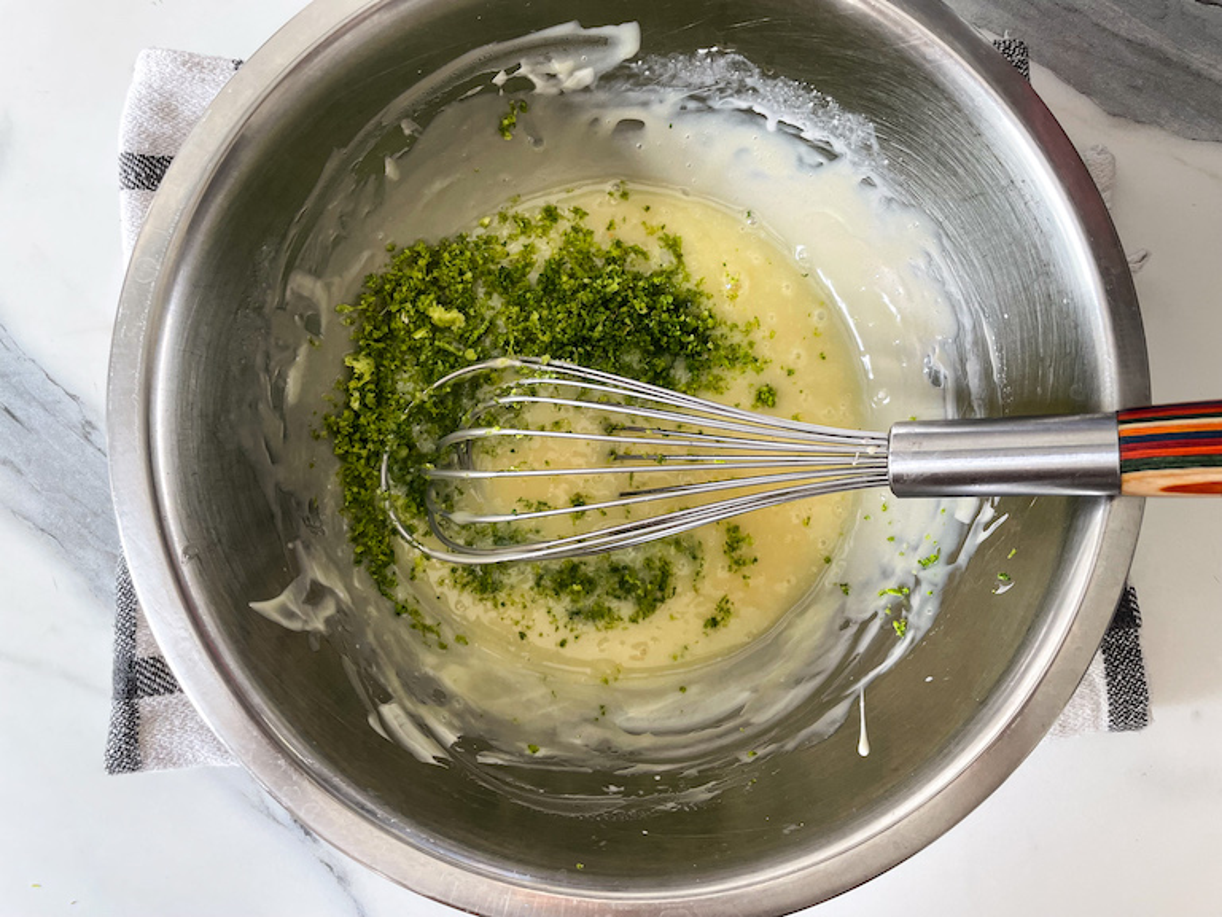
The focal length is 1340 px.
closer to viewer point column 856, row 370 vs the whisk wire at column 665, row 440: the whisk wire at column 665, row 440
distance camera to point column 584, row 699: 0.43 metres
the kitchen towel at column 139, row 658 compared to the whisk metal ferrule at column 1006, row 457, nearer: the whisk metal ferrule
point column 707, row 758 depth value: 0.41 metres
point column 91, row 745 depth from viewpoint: 0.43 metres
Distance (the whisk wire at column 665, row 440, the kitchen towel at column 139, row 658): 0.17 metres
